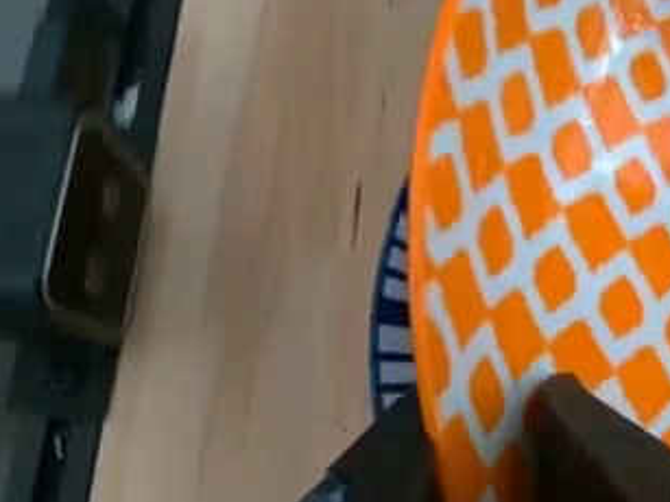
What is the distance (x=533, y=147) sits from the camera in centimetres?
10.2

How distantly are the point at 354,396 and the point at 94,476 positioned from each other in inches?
2.62

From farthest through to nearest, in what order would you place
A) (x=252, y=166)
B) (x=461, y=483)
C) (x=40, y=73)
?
(x=252, y=166) > (x=40, y=73) > (x=461, y=483)

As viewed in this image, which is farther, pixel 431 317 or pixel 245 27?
pixel 245 27

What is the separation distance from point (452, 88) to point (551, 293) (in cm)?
3.2

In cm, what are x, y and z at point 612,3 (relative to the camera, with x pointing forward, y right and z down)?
(11.1, 4.4, -3.9)

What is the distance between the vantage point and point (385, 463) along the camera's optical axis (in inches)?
2.91

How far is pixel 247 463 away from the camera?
0.18 metres

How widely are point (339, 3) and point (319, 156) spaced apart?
0.05 meters

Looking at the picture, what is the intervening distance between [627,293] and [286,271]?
0.10 m

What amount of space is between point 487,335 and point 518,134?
0.03m

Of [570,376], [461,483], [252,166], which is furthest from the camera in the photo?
[252,166]

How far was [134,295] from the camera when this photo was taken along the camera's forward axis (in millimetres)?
189

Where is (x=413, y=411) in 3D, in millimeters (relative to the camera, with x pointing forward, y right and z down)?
(89, 10, 20)

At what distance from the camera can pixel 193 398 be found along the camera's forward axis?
0.599 feet

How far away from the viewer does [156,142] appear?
199mm

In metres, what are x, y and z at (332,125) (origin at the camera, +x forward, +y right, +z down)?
(0.202, 0.000, -0.035)

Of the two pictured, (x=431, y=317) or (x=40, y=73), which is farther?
(x=40, y=73)

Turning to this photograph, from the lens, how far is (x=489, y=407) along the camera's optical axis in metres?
0.09

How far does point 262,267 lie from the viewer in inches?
7.54

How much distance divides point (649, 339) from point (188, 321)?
4.67 inches

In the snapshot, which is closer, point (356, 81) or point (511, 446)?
point (511, 446)

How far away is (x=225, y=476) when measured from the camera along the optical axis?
0.583 feet
